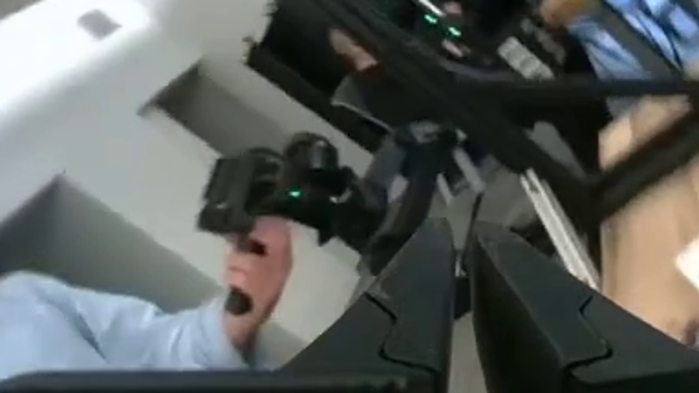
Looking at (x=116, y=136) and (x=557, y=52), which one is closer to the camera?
(x=557, y=52)

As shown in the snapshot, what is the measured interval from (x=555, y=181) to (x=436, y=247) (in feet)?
1.929

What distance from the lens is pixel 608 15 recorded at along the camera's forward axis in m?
1.420

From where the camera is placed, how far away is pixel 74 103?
4.068 meters

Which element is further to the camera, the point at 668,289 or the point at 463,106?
the point at 463,106

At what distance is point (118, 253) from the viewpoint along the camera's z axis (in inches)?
155.50

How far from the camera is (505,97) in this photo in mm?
603

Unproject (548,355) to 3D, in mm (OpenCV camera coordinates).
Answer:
(22, 18, 65)

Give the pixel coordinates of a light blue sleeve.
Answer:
(32, 344)

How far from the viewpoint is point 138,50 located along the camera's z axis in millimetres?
4470

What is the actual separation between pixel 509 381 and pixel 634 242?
0.560m

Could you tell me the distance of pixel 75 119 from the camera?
158.36 inches

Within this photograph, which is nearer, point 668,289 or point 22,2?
point 668,289

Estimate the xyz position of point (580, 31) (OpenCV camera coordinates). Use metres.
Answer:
(0.716, -0.508, 1.741)

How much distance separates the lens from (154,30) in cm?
455.2

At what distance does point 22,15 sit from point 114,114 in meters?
0.920

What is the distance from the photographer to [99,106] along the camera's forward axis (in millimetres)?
4134

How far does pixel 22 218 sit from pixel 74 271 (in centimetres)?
51.1
